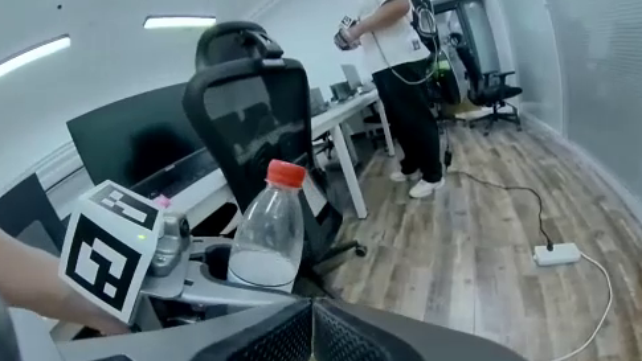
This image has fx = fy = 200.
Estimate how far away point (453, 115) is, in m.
2.54
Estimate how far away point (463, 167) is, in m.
1.49
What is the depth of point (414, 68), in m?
1.01
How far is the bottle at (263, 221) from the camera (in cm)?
15.6
